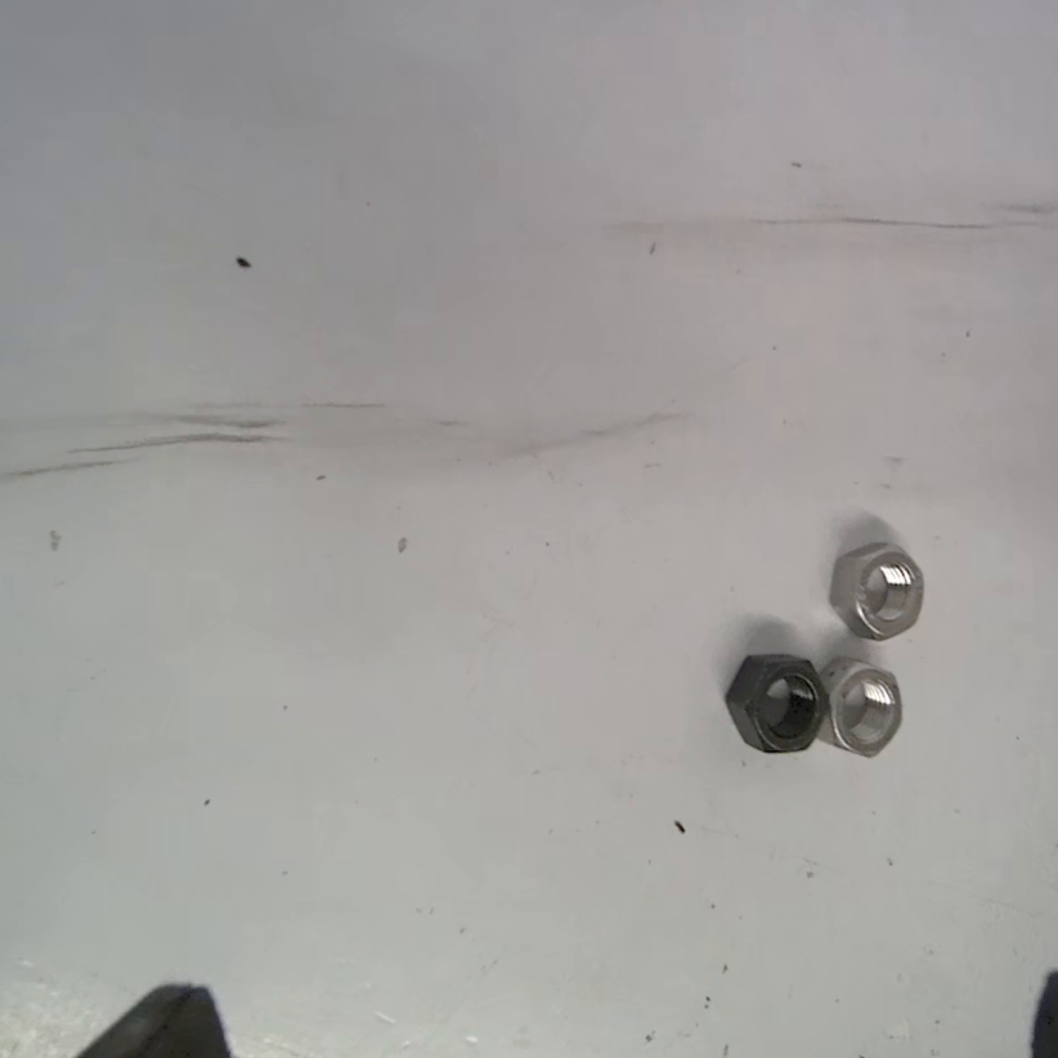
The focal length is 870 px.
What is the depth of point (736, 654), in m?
0.24
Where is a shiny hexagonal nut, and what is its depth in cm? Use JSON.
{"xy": [864, 699], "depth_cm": 25.1}
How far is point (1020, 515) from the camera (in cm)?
27.5
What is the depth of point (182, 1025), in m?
0.08
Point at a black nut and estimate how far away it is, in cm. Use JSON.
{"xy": [779, 689], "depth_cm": 24.0}
